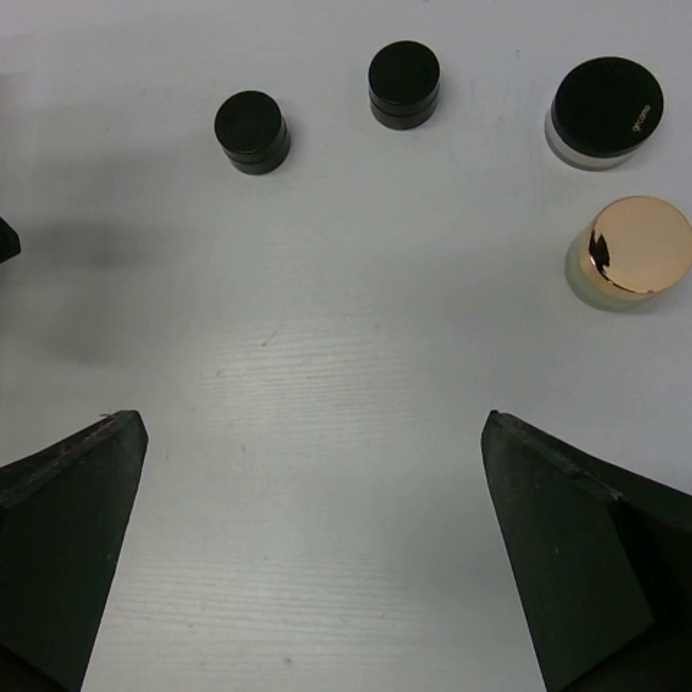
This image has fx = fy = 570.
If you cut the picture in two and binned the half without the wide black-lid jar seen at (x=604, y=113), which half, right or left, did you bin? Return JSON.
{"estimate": "left"}
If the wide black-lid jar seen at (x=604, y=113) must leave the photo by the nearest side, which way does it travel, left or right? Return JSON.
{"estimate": "right"}
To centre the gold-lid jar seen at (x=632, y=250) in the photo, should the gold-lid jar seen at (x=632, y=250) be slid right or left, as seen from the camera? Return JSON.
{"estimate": "left"}
